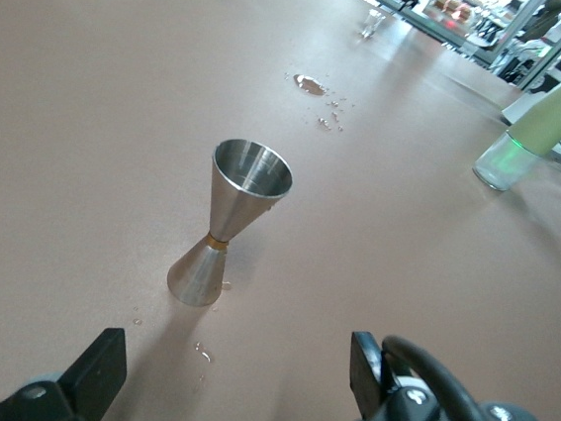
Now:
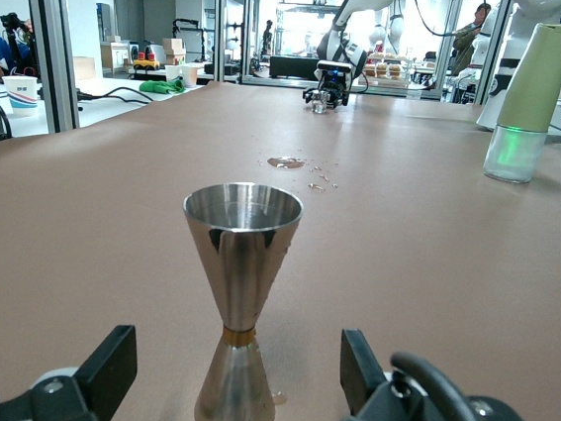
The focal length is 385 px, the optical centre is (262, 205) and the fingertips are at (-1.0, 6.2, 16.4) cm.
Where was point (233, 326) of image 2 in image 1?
[215, 235]
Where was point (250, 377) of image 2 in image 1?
[213, 270]
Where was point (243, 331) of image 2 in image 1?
[220, 241]
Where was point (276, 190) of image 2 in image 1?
[282, 162]
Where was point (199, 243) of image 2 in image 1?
[214, 179]
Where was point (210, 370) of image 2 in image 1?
[187, 254]
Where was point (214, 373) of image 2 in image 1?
[190, 257]
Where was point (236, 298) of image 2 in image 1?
[224, 222]
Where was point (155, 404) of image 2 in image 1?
[142, 258]
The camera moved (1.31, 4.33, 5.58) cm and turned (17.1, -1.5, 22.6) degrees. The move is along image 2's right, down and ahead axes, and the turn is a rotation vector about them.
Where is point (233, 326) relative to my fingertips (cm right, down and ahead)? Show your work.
In image 1: (215, 235)
Lens distortion: small
With the camera's turn undone = (215, 235) rotated by (-17.1, 1.5, -22.6) degrees = (262, 369)
Parallax in y = 369 − 326 = 43 px
Pixels from centre = 369 − 205 = 164 px
Depth = (focal length × move down − pixels from centre × move ahead) / parallax = (385 × 4.33 − 164 × 5.58) / 43 = (1667.05 − 915.12) / 43 = 751.93 / 43 = 17.5 cm
Right of the camera = (x − centre x) × depth / focal length = (233 − 262) × 17.5 / 385 = -1.3 cm
Down from the camera = (y − centre y) × depth / focal length = (326 − 205) × 17.5 / 385 = 5.5 cm
Offset = (right, down, depth) − fingertips = (-1.3, 5.5, 17.5) − (-1.0, 6.2, 16.4) = (-0.3, -0.7, 1.1) cm
Between the fingers? maybe
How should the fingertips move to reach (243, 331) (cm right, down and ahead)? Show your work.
In image 1: (220, 241)
Lens distortion: small
With the camera's turn undone = (220, 241) rotated by (-17.1, 1.5, -22.6) degrees = (269, 374)
Parallax in y = 374 − 331 = 43 px
Pixels from centre = 374 − 205 = 169 px
Depth = (focal length × move down − pixels from centre × move ahead) / parallax = (385 × 4.33 − 169 × 5.58) / 43 = (1667.05 − 943.02) / 43 = 724.03 / 43 = 16.8 cm
Right of the camera = (x − centre x) × depth / focal length = (243 − 262) × 16.8 / 385 = -0.8 cm
Down from the camera = (y − centre y) × depth / focal length = (331 − 205) × 16.8 / 385 = 5.5 cm
Offset = (right, down, depth) − fingertips = (-0.8, 5.5, 16.8) − (-1.0, 6.2, 16.4) = (0.2, -0.7, 0.4) cm
Between the fingers? maybe
